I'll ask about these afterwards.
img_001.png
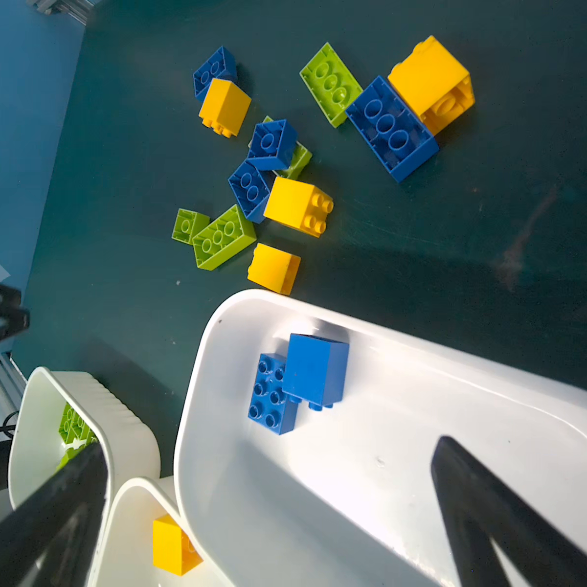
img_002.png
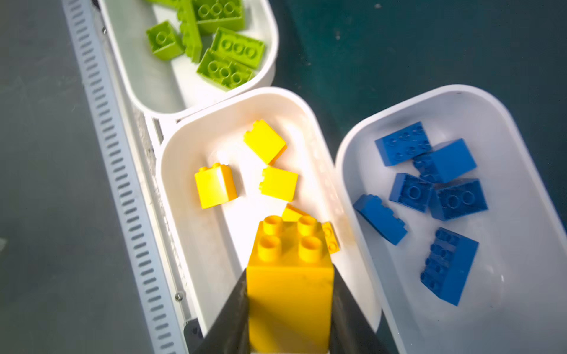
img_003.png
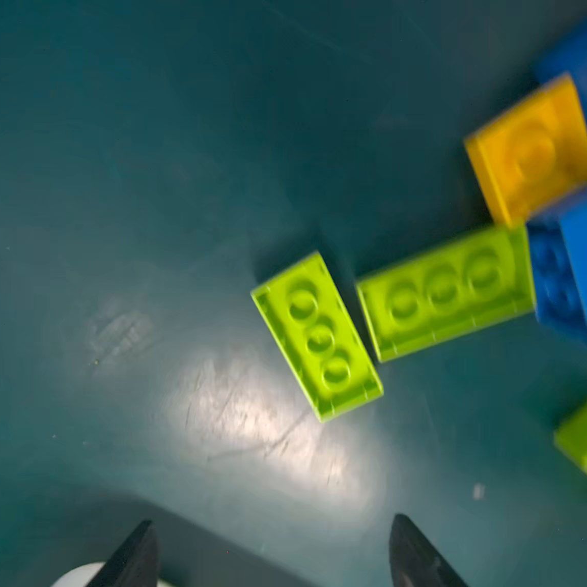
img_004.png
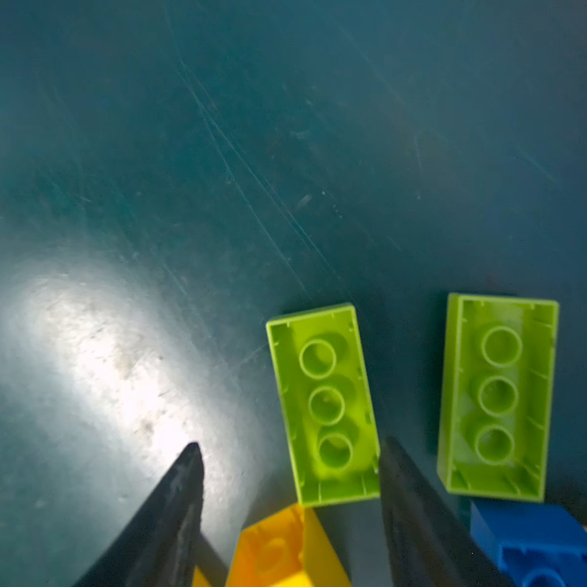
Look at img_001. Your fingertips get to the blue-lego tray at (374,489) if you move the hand 7.4 centimetres right, 12.6 centimetres down and 6.9 centimetres forward.
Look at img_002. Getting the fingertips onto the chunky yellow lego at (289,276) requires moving 0.3 centimetres right, 2.1 centimetres up and 1.4 centimetres back.
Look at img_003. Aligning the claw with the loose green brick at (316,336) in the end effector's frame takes 2.1 centimetres right and 1.8 centimetres up.
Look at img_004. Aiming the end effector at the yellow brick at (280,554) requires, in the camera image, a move down.
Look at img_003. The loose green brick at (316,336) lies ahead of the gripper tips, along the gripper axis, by 7.1 centimetres.
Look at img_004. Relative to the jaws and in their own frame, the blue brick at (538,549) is 8.3 centimetres right, 3.4 centimetres down and 0.5 centimetres back.
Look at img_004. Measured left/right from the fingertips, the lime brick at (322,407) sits 1.5 centimetres right.
